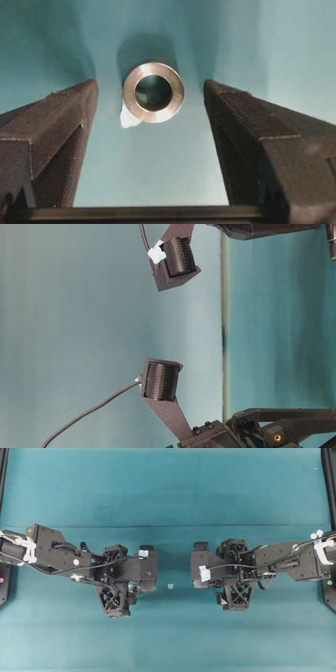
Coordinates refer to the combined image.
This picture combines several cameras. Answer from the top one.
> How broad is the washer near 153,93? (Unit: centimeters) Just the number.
2.3
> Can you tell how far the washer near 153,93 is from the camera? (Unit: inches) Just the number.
6.4
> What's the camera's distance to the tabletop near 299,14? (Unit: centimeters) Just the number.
15.9
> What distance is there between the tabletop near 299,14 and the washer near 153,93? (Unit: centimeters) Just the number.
6.5
